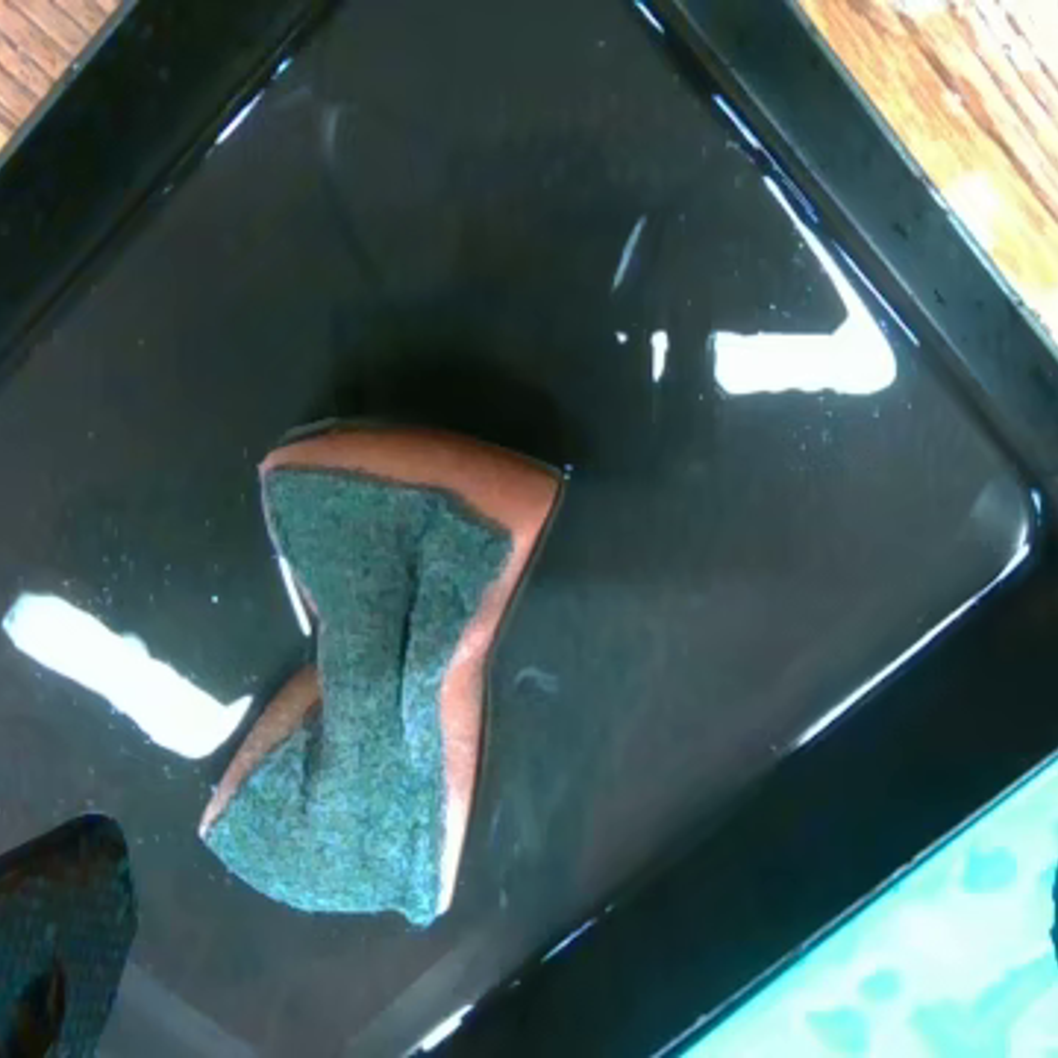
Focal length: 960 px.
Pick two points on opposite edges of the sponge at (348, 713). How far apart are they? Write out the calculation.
Real span ≈ 9.5 cm
Edge pixels: (297, 907), (422, 433)
Span in pixels = √((422 - 297)² + (907 - 433)²) = 490 px
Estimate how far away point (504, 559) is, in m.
0.163
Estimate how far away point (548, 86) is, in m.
0.165
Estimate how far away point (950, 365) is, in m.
0.182
